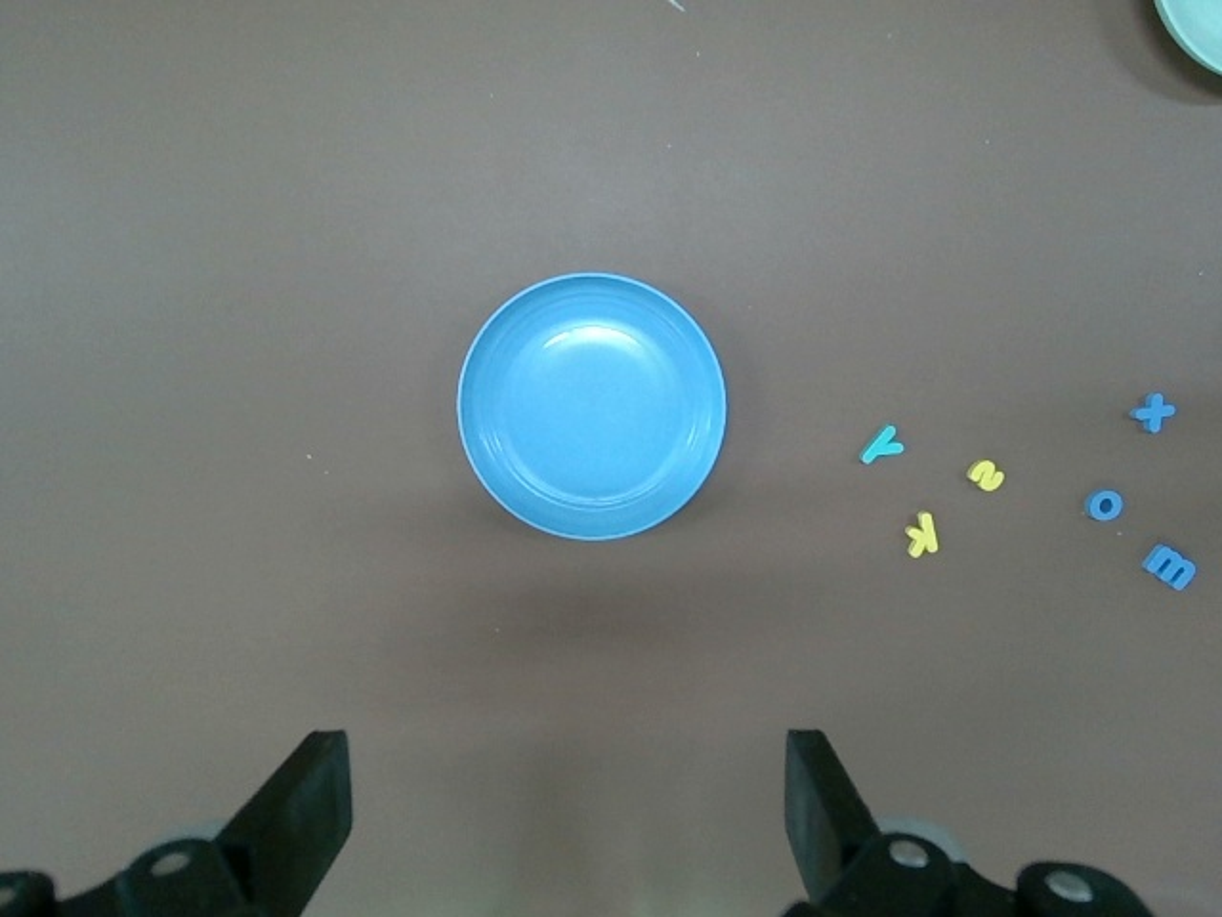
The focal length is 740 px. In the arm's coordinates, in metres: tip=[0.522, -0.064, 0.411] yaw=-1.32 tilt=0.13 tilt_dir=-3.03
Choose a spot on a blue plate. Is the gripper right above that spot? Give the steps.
Blue plate: at (594, 405)
Spot straight below the gripper: (612, 431)
Gap right in the image: about -0.013 m
Gap up in the image: about 0.020 m
Image right, in the arm's axes = (cos(yaw), sin(yaw)) = (cos(-1.32), sin(-1.32)) = (0.248, -0.969)
Image up, in the arm's axes = (-sin(yaw), cos(yaw)) = (0.969, 0.248)
Move = gap right * image right + gap up * image up = -0.013 * (0.248, -0.969) + 0.020 * (0.969, 0.248) = (0.016, 0.018) m
Target = tip + move = (0.522, -0.064) + (0.016, 0.018) = (0.538, -0.046) m
Length of the move = sqrt(0.016^2 + 0.018^2) = 0.024 m
Lined up (within 0.02 m)? 0.024 >= 0.02, so no
